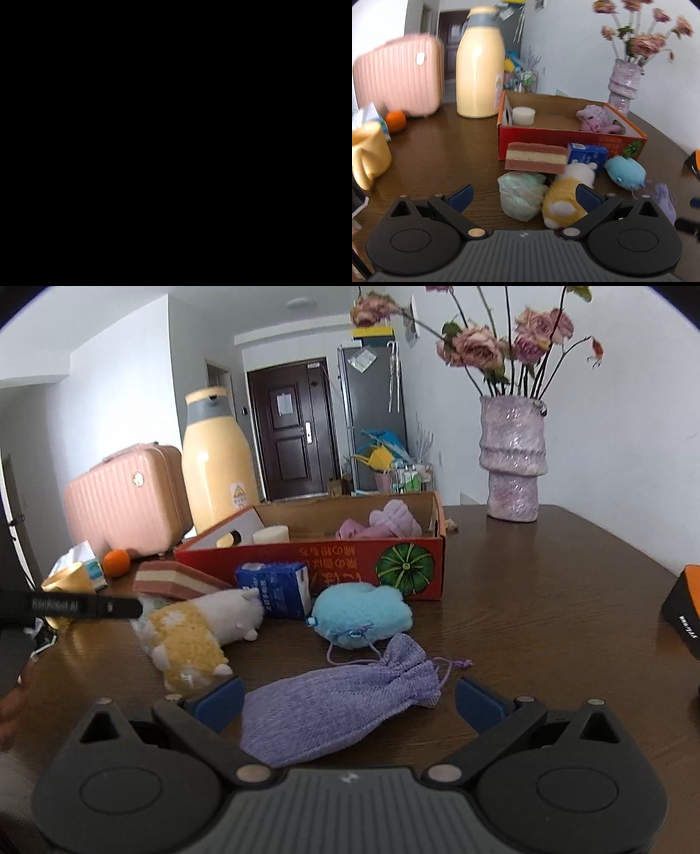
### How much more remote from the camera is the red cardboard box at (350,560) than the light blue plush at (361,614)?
Roughly 2.2 inches

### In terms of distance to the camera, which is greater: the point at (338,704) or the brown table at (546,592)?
The brown table at (546,592)

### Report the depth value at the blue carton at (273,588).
Roughly 12.6 inches

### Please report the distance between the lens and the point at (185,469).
Roughly 20.6 inches

